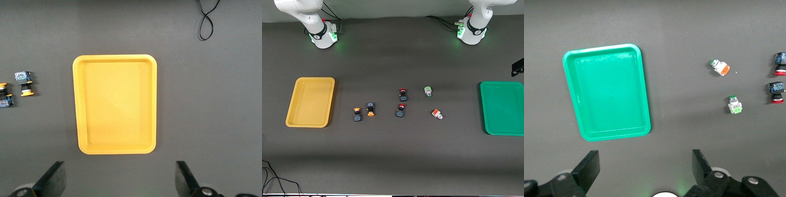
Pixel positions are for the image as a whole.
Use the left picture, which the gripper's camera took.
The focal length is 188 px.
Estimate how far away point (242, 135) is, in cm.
66.6
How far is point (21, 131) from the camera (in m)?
0.666
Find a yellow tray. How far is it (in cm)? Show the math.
Position in the image: (78, 106)
Endpoints: (114, 54), (116, 154)
Apparent size = sqrt((116 - 114)**2 + (154 - 54)**2) = 100 px
True size ~ 33.8 cm
Distance from the camera = focal length * true size / apparent size = 188 * 33.8 / 100 = 63.5 cm
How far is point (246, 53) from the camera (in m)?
0.611
